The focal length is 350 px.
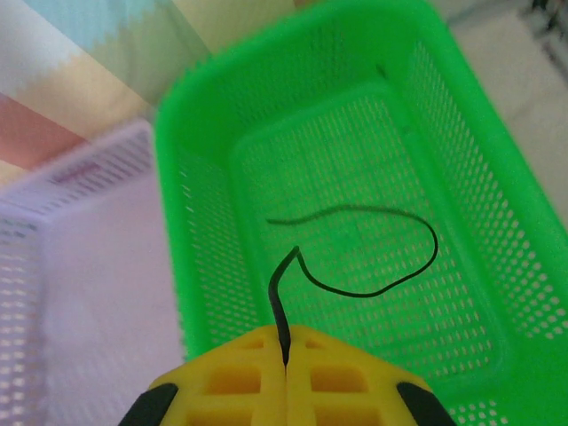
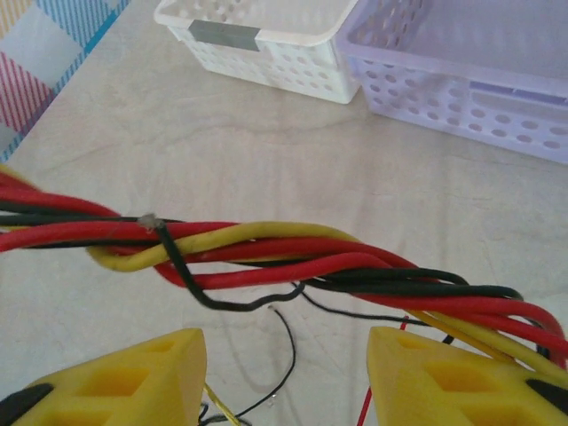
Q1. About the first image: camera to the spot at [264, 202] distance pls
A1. About 37.9 centimeters

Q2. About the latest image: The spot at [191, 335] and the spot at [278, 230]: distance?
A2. About 3.5 centimeters

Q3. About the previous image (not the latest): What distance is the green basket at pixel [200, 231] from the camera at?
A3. About 31.6 centimeters

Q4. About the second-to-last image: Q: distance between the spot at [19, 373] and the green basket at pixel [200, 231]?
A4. About 29.1 centimeters

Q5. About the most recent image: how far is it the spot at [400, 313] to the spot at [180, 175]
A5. About 24.4 centimeters

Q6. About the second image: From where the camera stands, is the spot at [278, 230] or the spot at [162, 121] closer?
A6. The spot at [278, 230]

